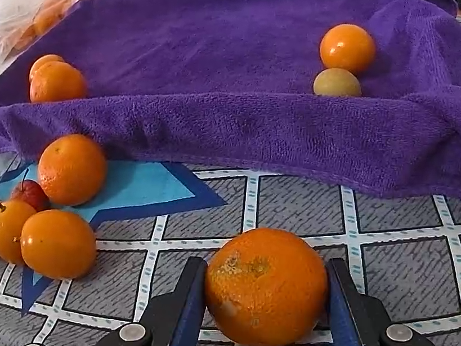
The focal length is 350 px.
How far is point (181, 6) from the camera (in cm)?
30.3
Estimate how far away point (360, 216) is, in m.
0.142
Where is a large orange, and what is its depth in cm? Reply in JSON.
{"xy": [266, 285], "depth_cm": 9.6}
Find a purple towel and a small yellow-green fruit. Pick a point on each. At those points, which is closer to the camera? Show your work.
Purple towel: pixel (235, 60), depth: about 23.2 cm
Small yellow-green fruit: pixel (337, 84), depth: about 17.1 cm
Comparison: 17.1 < 23.2
Answer: small yellow-green fruit
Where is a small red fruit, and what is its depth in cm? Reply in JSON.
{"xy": [31, 194], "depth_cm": 15.6}
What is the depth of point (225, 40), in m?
0.255
